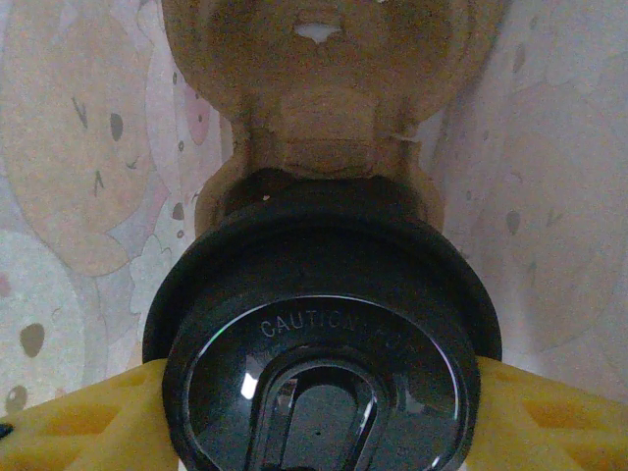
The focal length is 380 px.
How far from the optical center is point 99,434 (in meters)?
0.062

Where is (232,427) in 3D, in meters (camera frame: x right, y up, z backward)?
(-0.016, -0.037, -0.074)

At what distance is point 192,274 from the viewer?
0.080m

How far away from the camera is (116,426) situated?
0.065 meters

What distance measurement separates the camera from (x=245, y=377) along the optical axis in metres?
0.071

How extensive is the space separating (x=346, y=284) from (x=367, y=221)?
0.65 inches

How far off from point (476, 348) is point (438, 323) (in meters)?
0.026

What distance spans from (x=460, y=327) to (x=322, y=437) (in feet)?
0.113

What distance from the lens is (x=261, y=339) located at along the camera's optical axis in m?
0.069

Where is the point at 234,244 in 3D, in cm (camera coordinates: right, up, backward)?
(-1.7, -0.2, -7.9)

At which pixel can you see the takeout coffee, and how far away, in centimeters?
(319, 329), 6.9 centimeters

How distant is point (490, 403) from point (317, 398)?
0.114ft

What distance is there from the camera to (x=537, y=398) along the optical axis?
0.071m

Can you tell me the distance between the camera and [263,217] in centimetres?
7.8

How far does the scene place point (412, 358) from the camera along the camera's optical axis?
0.070 meters
